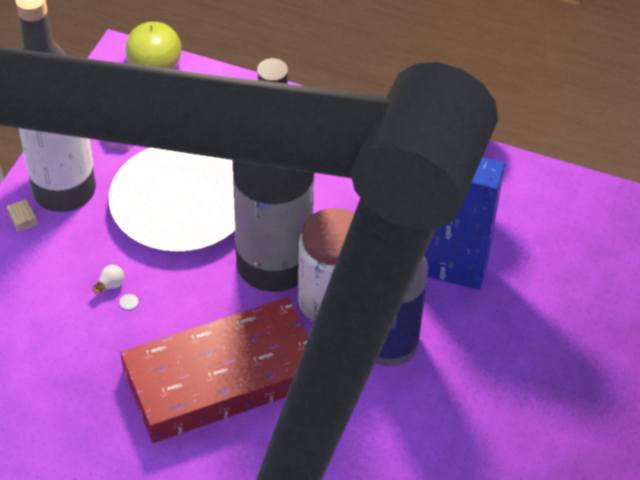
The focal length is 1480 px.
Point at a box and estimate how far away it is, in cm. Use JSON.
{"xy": [215, 369], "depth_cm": 156.9}
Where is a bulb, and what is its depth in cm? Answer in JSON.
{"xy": [109, 279], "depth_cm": 165.9}
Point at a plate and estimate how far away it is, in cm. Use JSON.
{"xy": [174, 199], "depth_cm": 175.6}
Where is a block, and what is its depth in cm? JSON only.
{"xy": [22, 215], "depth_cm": 172.0}
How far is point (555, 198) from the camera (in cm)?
177.3
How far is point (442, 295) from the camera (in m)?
1.680
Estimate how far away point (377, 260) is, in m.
0.914
